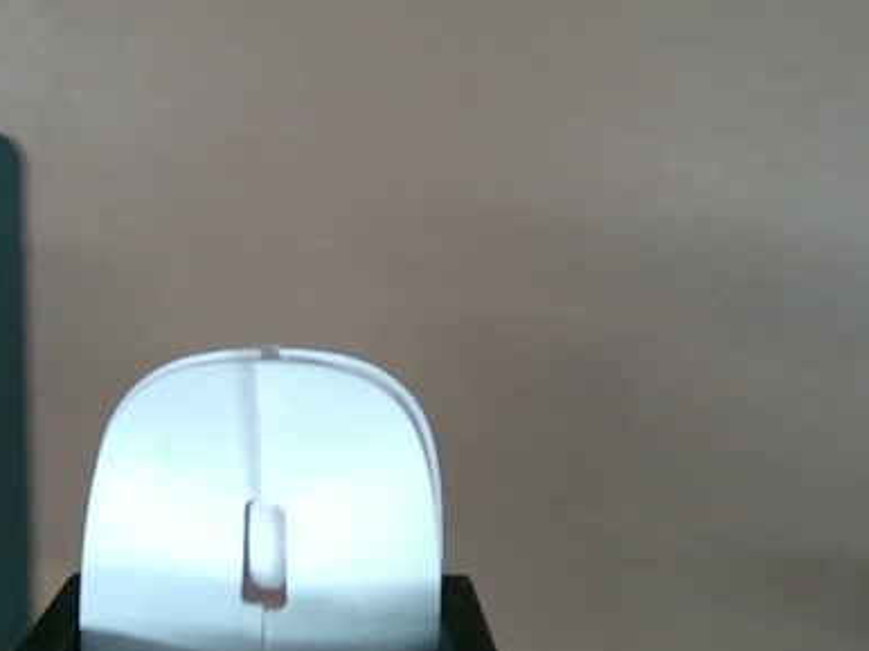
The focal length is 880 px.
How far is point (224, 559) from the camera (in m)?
0.13
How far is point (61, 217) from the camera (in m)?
0.30
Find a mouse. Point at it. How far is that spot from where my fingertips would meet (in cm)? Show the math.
Where the fingertips would meet: pixel (267, 646), depth ≈ 16.4 cm
Mouse: pixel (262, 555), depth ≈ 13.3 cm
Forward = object depth - fingertip depth = 13.3 - 16.4 = -3.1 cm
Right of the fingertips ≈ 0.1 cm
Down from the fingertips ≈ -2.6 cm
Straight-line distance = sqrt(forward^2 + right^2 + down^2) = sqrt((-3.1)^2 + 0.1^2 + (-2.6)^2) = 4.0 cm
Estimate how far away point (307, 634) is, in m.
0.13
